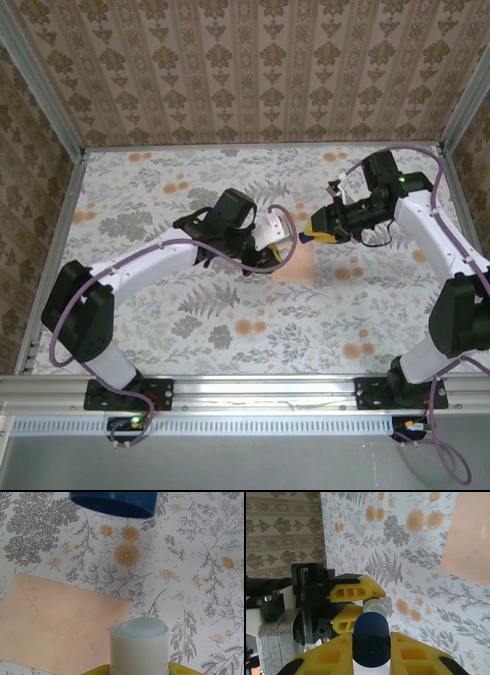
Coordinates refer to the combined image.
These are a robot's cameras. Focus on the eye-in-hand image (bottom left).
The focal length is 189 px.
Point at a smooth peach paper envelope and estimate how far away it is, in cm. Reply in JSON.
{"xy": [56, 627], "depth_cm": 23.5}
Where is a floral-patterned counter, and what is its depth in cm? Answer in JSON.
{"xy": [210, 610], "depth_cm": 26.8}
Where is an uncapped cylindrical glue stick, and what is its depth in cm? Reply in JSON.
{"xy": [138, 656], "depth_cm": 6.4}
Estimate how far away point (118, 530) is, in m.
0.300
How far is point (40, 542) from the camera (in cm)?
27.8
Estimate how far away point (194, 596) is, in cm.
27.3
